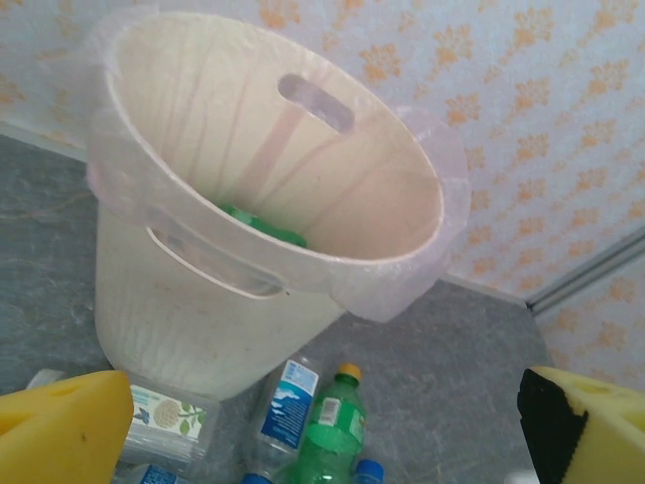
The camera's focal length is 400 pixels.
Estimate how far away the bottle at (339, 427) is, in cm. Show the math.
Real size ≈ 5.7 cm
Edge pixels: (312, 419), (362, 435)
Size in the image = sqrt((362 - 312)^2 + (435 - 419)^2) = 52 px
Distance = focal length * real size / size in the image = 400 * 5.7 / 52 = 43.8 cm
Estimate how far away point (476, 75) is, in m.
0.523
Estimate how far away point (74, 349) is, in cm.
39.8
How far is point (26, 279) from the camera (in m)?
0.418
